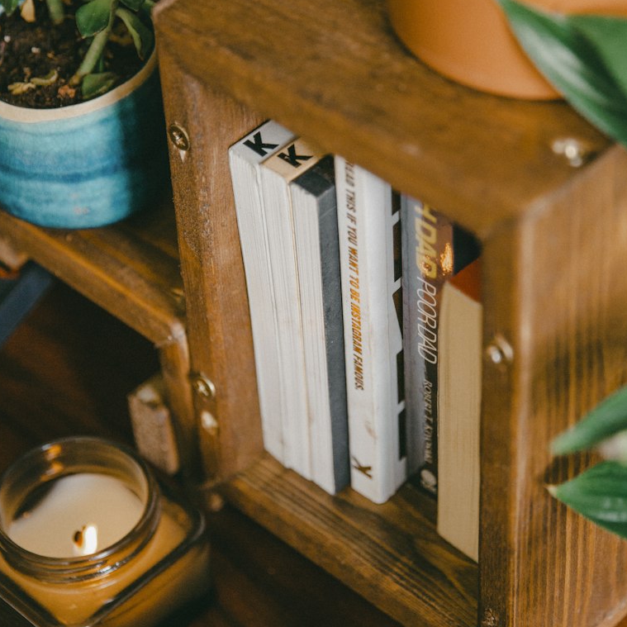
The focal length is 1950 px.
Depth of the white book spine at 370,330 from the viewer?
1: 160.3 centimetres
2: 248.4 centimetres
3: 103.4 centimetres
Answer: 3
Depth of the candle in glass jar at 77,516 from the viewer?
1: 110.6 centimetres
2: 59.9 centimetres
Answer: 1
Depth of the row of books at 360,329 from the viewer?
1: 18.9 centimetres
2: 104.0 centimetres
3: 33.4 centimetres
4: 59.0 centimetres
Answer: 2
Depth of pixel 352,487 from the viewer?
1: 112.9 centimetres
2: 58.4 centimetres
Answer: 1
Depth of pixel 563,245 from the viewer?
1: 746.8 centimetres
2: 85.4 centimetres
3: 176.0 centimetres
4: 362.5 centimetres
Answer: 2
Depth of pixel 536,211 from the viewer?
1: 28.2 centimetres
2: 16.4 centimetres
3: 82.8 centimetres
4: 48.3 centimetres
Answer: 3
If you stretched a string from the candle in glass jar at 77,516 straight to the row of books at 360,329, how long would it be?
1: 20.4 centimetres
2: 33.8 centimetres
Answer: 1
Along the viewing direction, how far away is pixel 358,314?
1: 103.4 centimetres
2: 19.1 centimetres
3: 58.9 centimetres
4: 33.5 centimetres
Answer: 1
